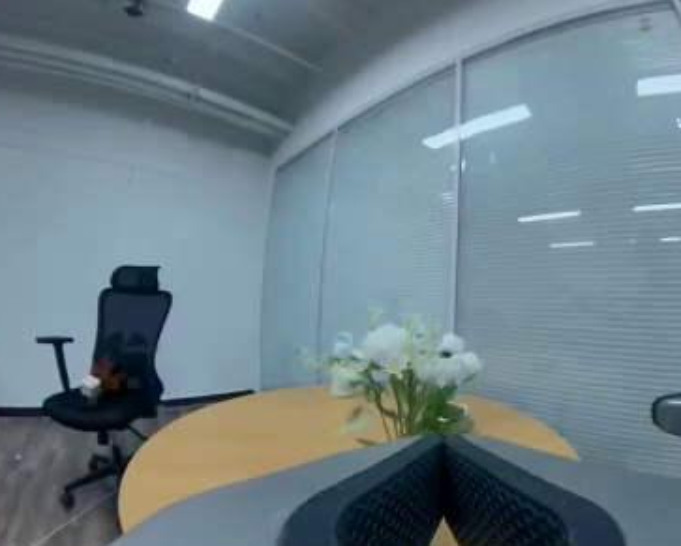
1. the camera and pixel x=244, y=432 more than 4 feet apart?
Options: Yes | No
No
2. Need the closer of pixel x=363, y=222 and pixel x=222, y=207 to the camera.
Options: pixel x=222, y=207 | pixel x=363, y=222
pixel x=363, y=222
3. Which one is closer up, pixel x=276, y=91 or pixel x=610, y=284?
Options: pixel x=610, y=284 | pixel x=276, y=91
pixel x=610, y=284
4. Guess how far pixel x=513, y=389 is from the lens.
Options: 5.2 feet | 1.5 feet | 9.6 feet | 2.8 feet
2.8 feet
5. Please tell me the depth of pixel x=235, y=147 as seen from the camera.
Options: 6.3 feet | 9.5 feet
9.5 feet
